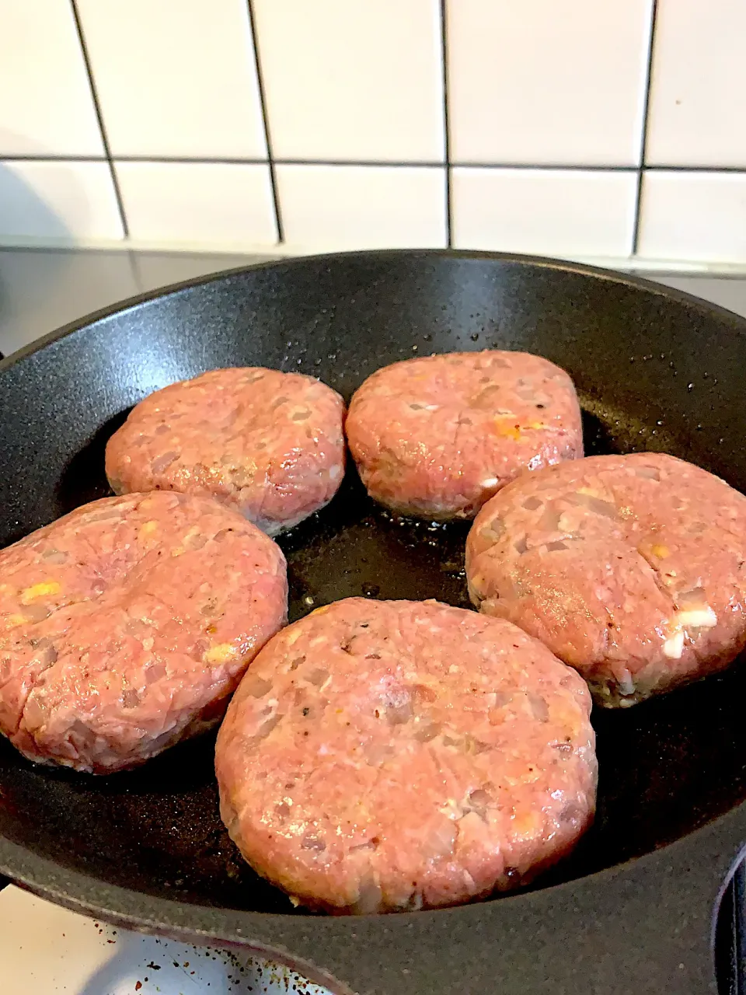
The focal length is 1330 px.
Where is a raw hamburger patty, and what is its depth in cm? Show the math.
Pixel: (404, 756)
Opposite edges: (216, 768), (592, 747)
Apparent span = √((592 − 216)² + (768 − 747)²) = 377 px
Actual span ≈ 9.3 cm
Depth = focal length × actual span / apparent span = 1330 × 9.3 / 377 = 32.8 cm
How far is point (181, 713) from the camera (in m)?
0.351
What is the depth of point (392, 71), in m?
0.451
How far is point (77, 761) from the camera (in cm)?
35.3
